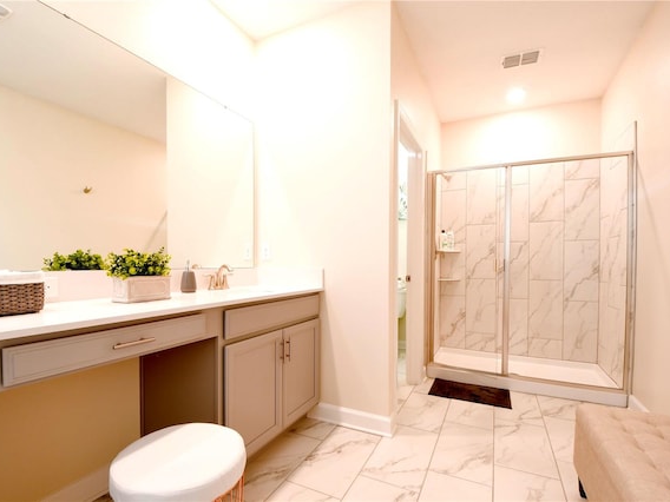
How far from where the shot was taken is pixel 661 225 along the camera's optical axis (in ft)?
6.21

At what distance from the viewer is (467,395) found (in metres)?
2.51

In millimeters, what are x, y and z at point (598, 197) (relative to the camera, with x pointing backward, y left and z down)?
(-3019, -2621, -533)

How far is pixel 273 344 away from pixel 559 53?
310cm

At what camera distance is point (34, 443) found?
1.24 m

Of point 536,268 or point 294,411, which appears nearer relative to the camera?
point 294,411

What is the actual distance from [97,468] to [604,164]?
171 inches

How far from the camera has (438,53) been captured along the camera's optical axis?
2514 mm

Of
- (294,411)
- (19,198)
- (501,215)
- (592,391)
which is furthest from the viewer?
(501,215)

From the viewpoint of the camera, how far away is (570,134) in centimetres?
325

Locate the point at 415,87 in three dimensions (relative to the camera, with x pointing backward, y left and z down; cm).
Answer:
(-259, -68, -137)

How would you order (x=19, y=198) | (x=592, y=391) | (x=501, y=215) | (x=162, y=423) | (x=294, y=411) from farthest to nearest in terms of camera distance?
(x=501, y=215), (x=592, y=391), (x=294, y=411), (x=162, y=423), (x=19, y=198)

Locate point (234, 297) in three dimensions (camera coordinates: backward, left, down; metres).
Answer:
(-1.48, 0.47, 0.22)

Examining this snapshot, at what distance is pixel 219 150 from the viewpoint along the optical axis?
84.0 inches

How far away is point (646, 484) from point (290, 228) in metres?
2.00

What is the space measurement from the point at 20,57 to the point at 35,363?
122cm

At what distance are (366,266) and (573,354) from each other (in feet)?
8.71

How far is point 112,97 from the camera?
155 cm

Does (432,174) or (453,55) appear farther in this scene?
(432,174)

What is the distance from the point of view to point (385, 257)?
6.27ft

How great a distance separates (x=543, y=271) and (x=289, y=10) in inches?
129

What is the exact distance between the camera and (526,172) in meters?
3.28
